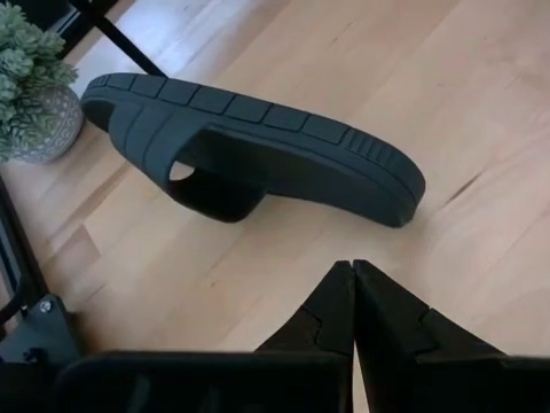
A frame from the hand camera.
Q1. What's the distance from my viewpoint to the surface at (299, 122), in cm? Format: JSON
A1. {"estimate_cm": 19}

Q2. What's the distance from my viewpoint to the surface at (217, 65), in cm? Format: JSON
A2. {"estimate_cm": 35}

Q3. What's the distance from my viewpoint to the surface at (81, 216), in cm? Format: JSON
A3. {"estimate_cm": 35}

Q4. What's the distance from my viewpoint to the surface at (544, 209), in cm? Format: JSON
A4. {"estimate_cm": 19}

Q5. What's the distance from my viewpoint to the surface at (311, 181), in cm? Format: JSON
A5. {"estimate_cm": 22}

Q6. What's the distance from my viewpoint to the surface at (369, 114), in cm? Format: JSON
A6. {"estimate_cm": 26}

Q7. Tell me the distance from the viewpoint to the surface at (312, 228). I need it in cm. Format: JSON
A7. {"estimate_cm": 25}

